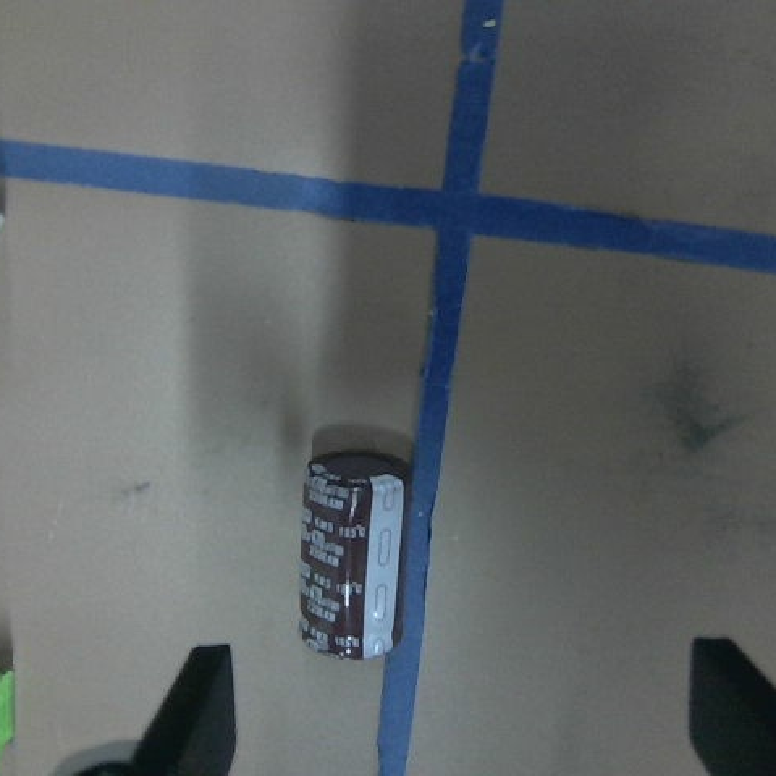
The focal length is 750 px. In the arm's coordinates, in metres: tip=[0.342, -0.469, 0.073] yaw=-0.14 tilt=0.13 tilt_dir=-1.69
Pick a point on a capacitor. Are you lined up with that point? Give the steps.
Capacitor: at (354, 492)
Going straight down, the gripper lands at: (437, 526)
Gap right in the image ~ -0.022 m
Gap up in the image ~ 0.023 m
Image right, in the arm's axes = (cos(yaw), sin(yaw)) = (cos(-0.14), sin(-0.14)) = (0.990, -0.140)
Image up, in the arm's axes = (-sin(yaw), cos(yaw)) = (0.140, 0.990)
Move = gap right * image right + gap up * image up = -0.022 * (0.990, -0.140) + 0.023 * (0.140, 0.990) = (-0.019, 0.026) m
New position = tip + move = (0.342, -0.469) + (-0.019, 0.026) = (0.323, -0.443) m
Length of the move = sqrt((-0.019)**2 + 0.026**2) = 0.032 m
Lined up (within 0.02 m)? 0.032 >= 0.02, so no
